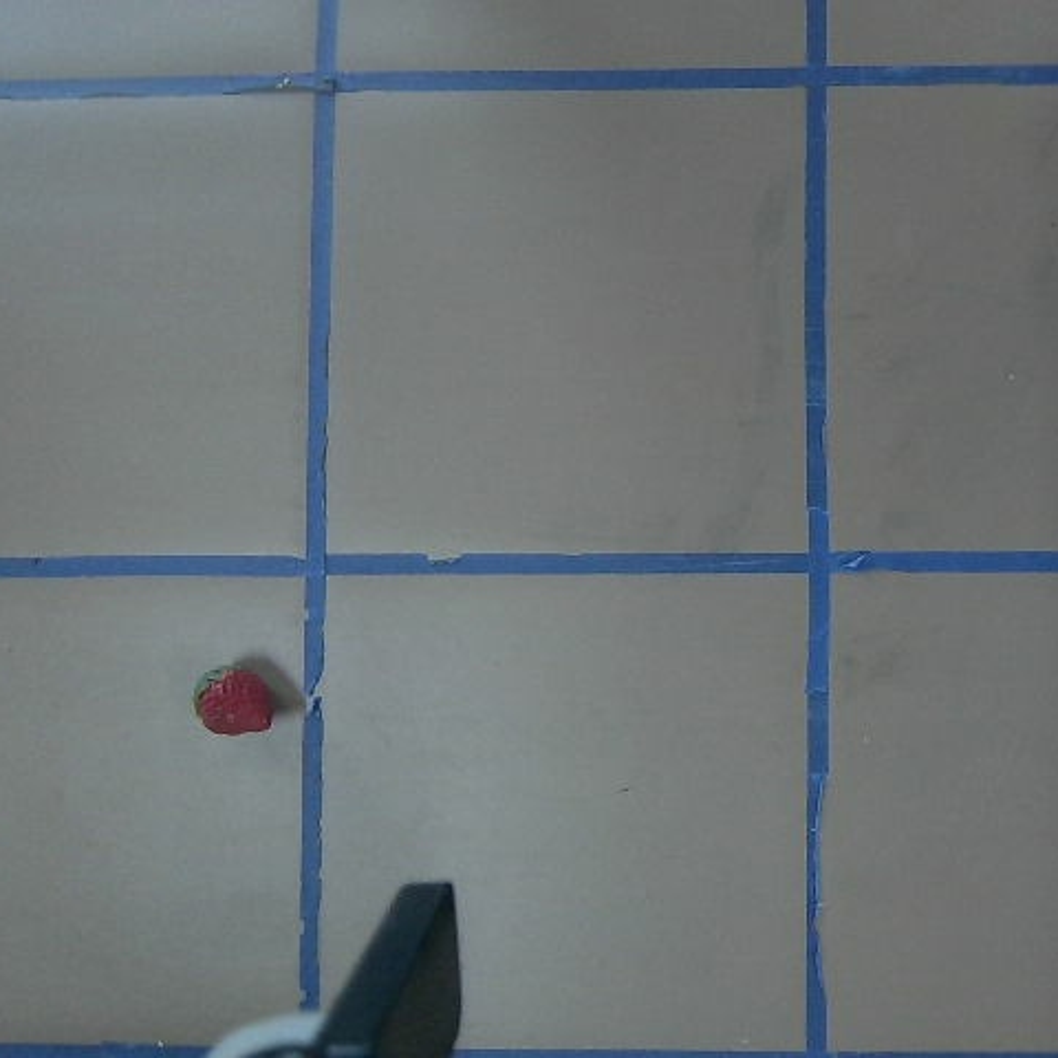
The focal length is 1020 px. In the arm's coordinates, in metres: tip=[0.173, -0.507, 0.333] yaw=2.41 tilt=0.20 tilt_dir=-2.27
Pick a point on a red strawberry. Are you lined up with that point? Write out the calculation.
Red strawberry: pixel (232, 695)
Going straight down, the gripper lands at: (723, 715)
Error right in the picture ≈ -0.225 m
Error up in the picture ≈ 0.016 m
Picture right, in the arm's axes = (cos(yaw), sin(yaw)) = (cos(2.41), sin(2.41)) = (-0.744, 0.668)
Picture up, in the arm's axes = (-sin(yaw), cos(yaw)) = (-0.668, -0.744)
Move = error right × picture right + error up × picture up = -0.225 × (-0.744, 0.668) + 0.016 × (-0.668, -0.744) = (0.157, -0.162) m
Target = tip + move = (0.173, -0.507) + (0.157, -0.162) = (0.330, -0.669) m
Length of the move = √(0.157² + (-0.162)²) = 0.226 m
Lined up (within 0.02 m)? 0.226 ≥ 0.02, so no
